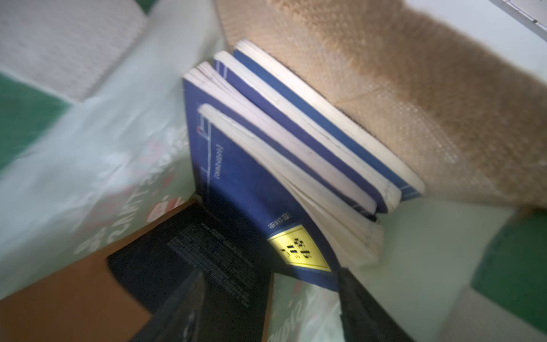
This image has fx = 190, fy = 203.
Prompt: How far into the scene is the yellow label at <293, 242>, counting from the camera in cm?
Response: roughly 14.2 centimeters

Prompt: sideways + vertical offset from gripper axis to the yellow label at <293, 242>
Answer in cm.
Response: 1.5 centimeters right / 2.1 centimeters down

